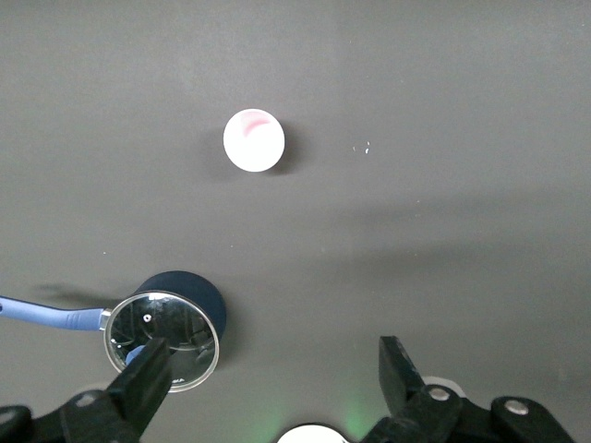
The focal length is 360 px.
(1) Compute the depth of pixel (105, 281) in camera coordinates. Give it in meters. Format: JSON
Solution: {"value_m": 0.596}
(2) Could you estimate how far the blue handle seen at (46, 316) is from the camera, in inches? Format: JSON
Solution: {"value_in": 20.4}
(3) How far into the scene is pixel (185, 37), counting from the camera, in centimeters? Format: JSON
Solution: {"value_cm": 48.8}
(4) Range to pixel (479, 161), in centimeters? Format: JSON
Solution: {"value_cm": 52.8}
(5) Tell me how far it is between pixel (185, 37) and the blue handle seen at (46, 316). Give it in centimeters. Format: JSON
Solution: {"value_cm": 44.5}
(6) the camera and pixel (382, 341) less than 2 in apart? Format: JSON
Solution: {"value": false}
